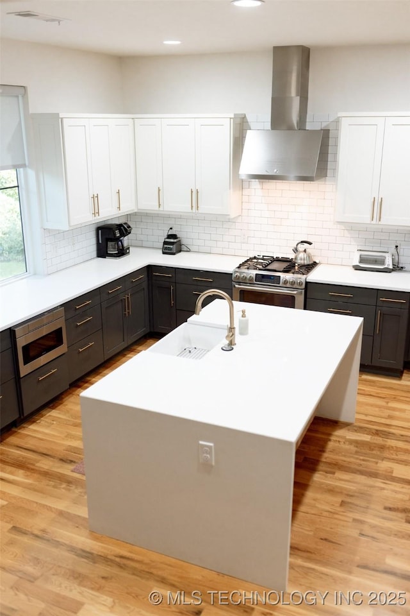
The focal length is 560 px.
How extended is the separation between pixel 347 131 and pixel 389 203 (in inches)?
30.3

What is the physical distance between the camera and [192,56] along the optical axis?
5.88 m

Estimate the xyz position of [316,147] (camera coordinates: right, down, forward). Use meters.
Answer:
(1.04, -1.49, 5.25)

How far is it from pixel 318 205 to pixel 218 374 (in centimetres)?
308

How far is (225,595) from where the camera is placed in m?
2.93

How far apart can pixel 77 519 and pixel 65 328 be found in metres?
1.81

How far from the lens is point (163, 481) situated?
3.05m

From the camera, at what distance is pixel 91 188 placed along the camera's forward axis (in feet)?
17.9

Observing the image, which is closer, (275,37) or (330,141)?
(275,37)

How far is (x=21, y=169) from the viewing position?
5133mm

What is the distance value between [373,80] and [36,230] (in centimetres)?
345

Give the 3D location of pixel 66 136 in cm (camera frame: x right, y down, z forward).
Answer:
(-123, -152, 500)

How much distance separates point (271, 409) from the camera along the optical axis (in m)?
2.93

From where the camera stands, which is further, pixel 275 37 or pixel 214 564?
pixel 275 37

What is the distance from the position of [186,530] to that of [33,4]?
3.07 meters

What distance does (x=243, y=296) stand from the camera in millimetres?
5699

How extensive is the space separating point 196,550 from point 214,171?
12.6ft

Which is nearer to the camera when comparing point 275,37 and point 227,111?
point 275,37

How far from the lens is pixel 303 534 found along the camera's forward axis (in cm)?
336

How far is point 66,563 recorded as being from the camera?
3.14m

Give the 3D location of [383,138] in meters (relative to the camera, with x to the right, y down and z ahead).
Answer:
(1.61, -1.53, 5.11)

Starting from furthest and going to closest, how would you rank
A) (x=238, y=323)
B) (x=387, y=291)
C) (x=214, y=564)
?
1. (x=387, y=291)
2. (x=238, y=323)
3. (x=214, y=564)

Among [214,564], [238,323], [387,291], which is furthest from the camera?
[387,291]
